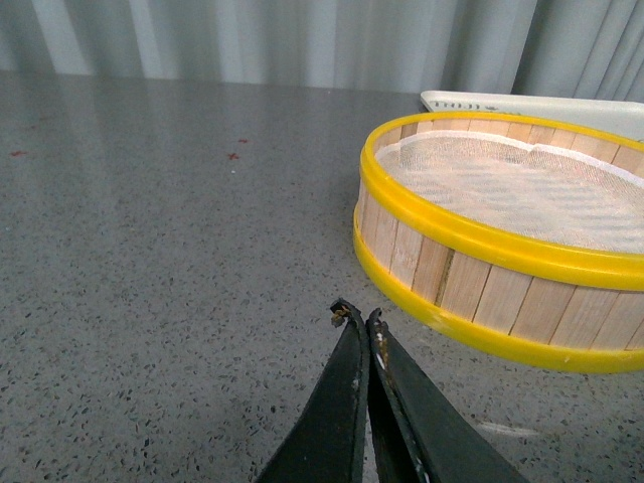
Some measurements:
Operator: Distance, point column 185, row 16 to point column 502, row 443 (m)? Use a full sentence.
Robot: Taking depth into account, point column 185, row 16 and point column 502, row 443 are 0.736 m apart.
Operator: Distance of point column 446, row 36 relative to point column 421, row 48 (m)? Use a full sentence.
Robot: The distance of point column 421, row 48 from point column 446, row 36 is about 0.048 m.
Operator: Which has the larger distance to the camera, point column 502, row 443 or point column 162, row 190? Use a full sentence.
Robot: Comparing point column 502, row 443 with point column 162, row 190, the object at greater depth is point column 162, row 190.
Operator: What's the distance from my viewpoint to point column 333, row 218 (m)? Use a full sentence.
Robot: Looking through the camera, point column 333, row 218 is about 0.312 m away.
